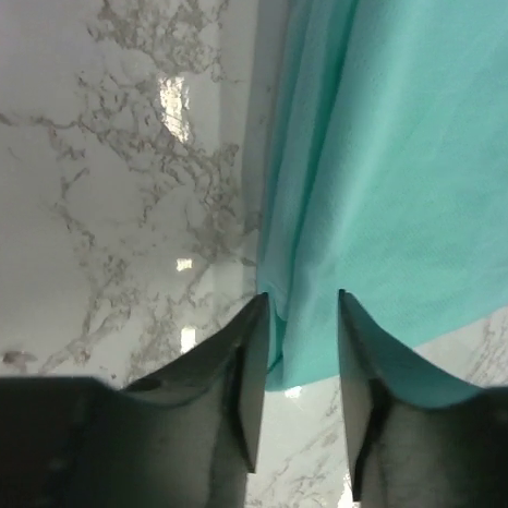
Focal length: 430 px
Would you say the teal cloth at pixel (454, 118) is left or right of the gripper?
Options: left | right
right
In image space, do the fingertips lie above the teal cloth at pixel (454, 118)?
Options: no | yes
no
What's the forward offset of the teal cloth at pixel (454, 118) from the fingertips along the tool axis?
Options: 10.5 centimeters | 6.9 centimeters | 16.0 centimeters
6.9 centimeters
